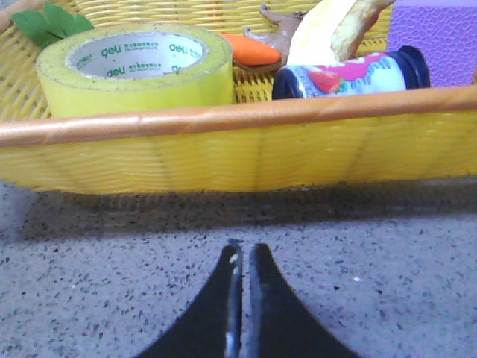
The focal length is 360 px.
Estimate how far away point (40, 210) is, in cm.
19.3
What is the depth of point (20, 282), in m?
0.159
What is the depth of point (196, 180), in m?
0.172
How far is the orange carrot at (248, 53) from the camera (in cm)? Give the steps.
Physical size ≈ 2.3 cm
Opposite edges: (245, 66), (253, 39)
Apparent size = sqrt((253 - 245)^2 + (66 - 39)^2) = 28 px
Depth = focal length * physical size / apparent size = 360 * 2.3 / 28 = 29.6 cm
